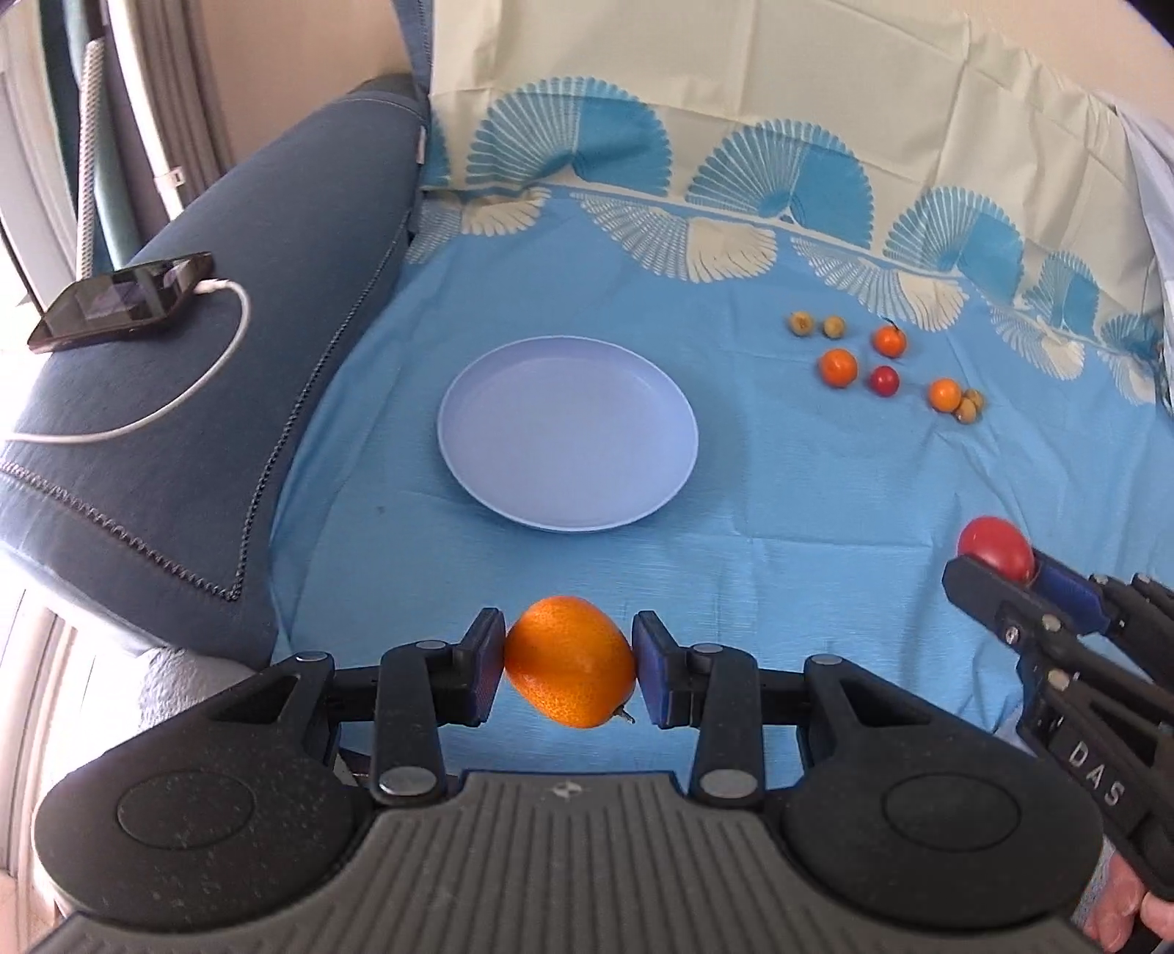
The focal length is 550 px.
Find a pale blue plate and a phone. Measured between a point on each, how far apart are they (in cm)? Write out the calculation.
Pale blue plate: at (470, 441), depth ≈ 40.0 cm
Phone: at (122, 301), depth ≈ 25.1 cm
Difference in the image plane ≈ 23.7 cm
Depth difference = 40.0 - 25.1 = 14.9 cm
Straight-line distance = sqrt(difference in the image plane^2 + depth difference^2) = sqrt(23.7^2 + 14.9^2) = 28.0 cm
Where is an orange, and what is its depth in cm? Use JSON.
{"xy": [571, 661], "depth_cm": 13.1}
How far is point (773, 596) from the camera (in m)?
0.353
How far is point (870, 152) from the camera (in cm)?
54.4
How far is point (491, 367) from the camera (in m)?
0.436
